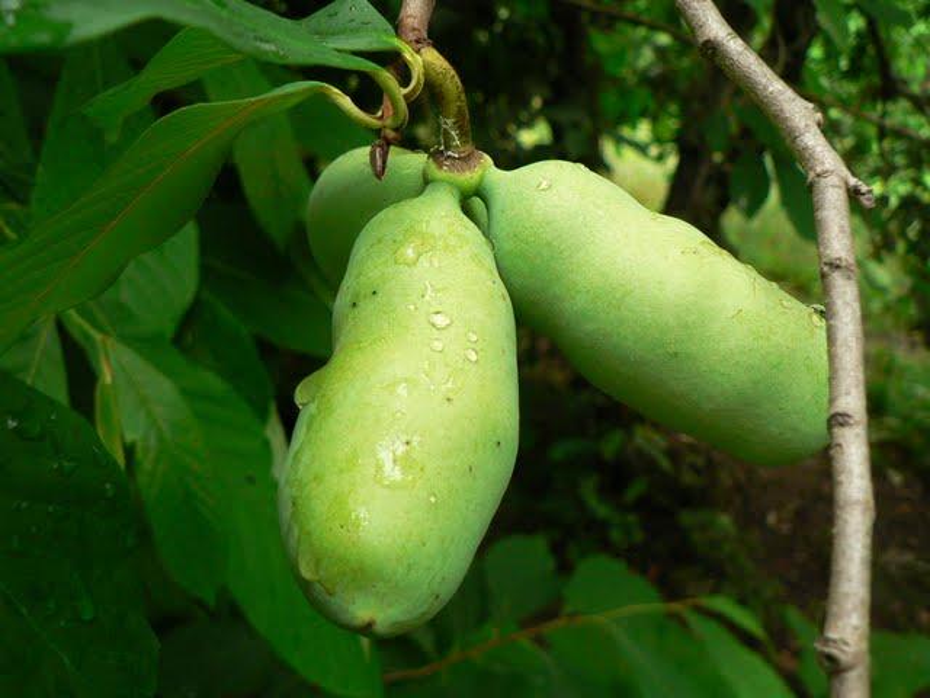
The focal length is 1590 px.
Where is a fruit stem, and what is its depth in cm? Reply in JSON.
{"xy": [448, 106], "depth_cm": 41.5}
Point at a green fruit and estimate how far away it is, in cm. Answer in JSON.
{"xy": [406, 419], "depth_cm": 35.2}
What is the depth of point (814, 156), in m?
0.363
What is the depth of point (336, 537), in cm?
34.5
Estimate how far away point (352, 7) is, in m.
0.404
